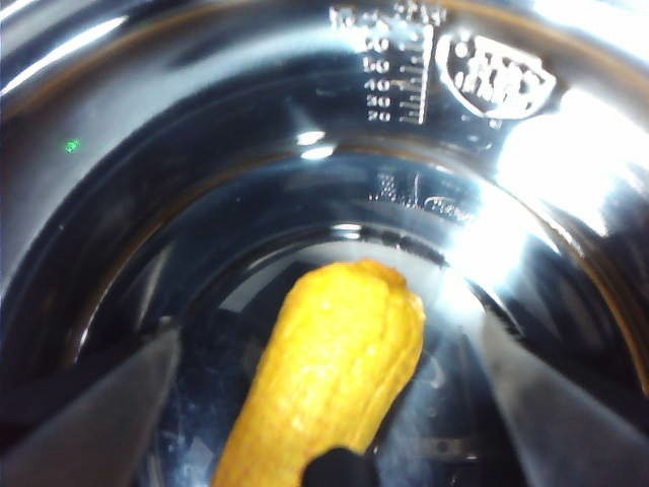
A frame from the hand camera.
(1) What's the depth of the corn in this frame, in centimetres? Round it. Digits only.
Solution: 11
